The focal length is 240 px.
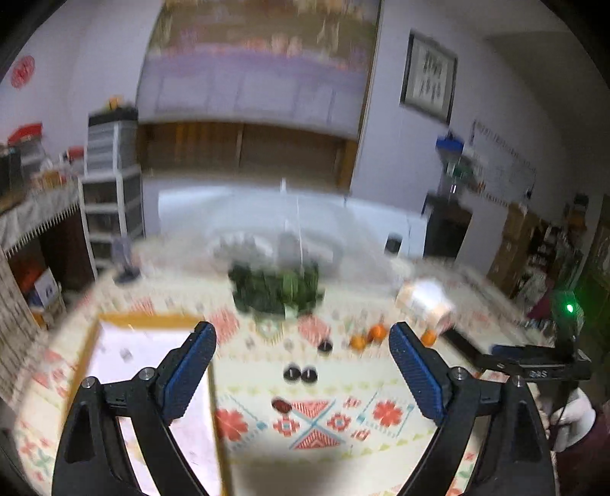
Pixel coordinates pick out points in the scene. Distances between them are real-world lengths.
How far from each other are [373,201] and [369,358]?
1409mm

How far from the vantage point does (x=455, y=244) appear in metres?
1.59

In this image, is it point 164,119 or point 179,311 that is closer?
point 179,311

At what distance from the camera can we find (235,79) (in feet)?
3.58

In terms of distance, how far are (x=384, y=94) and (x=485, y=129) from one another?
1163 mm

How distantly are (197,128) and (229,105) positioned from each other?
0.33m

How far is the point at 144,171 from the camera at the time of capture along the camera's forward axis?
4.329ft

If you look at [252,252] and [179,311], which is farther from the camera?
[252,252]

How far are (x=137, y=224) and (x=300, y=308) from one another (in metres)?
1.45

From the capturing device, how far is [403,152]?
1477 mm

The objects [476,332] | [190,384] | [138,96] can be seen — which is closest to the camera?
[190,384]

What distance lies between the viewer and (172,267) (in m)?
0.54

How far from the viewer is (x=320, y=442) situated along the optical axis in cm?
25.3

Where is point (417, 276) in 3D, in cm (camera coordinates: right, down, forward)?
(40.7, 6.2, 76.4)

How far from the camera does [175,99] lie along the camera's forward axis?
1069 millimetres

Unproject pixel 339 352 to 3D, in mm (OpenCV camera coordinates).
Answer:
(69, 180, 419)

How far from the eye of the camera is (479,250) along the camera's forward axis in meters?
2.09

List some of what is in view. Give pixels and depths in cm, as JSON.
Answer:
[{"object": "white cylinder container", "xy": [425, 301], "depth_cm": 52.1}, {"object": "yellow-rimmed box", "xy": [145, 319], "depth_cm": 34.7}]
